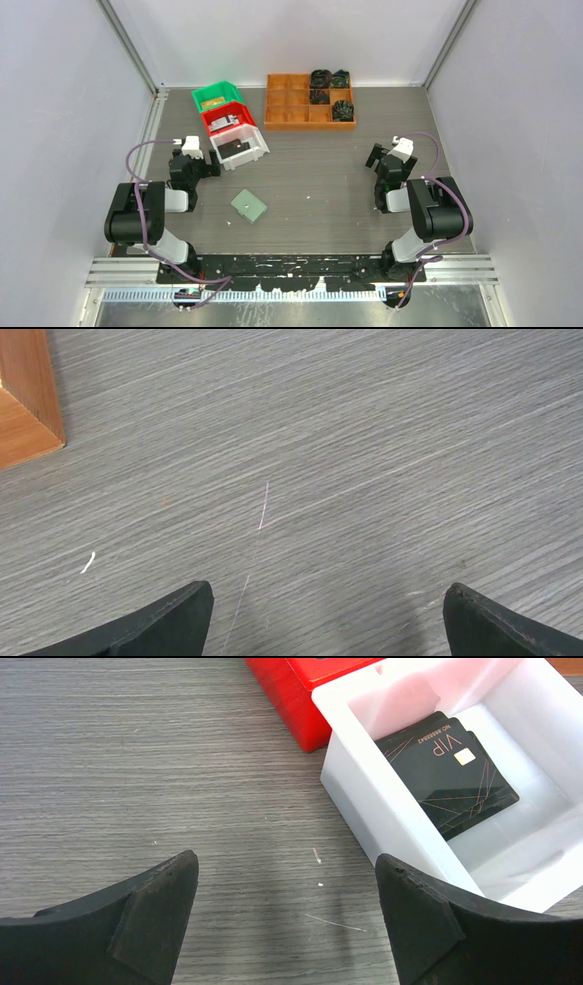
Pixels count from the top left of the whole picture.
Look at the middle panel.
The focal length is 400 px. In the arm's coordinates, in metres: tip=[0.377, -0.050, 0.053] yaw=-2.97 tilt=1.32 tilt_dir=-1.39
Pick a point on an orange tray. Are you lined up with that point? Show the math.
Orange tray: at (0, 428)
Going straight down, the gripper lands at: (329, 620)
Offset right in the picture ≈ -0.167 m
Offset up in the picture ≈ 0.094 m
Picture right, in the arm's axes = (cos(yaw), sin(yaw)) = (cos(-2.97), sin(-2.97)) = (-0.985, -0.171)
Picture up, in the arm's axes = (-sin(yaw), cos(yaw)) = (0.171, -0.985)
Move = offset right × picture right + offset up × picture up = -0.167 × (-0.985, -0.171) + 0.094 × (0.171, -0.985) = (0.181, -0.064) m
New position = tip + move = (0.377, -0.050) + (0.181, -0.064) = (0.558, -0.114) m
Length of the move = √(0.181² + (-0.064)²) = 0.192 m
Lined up (within 0.02 m)? 0.192 ≥ 0.02, so no
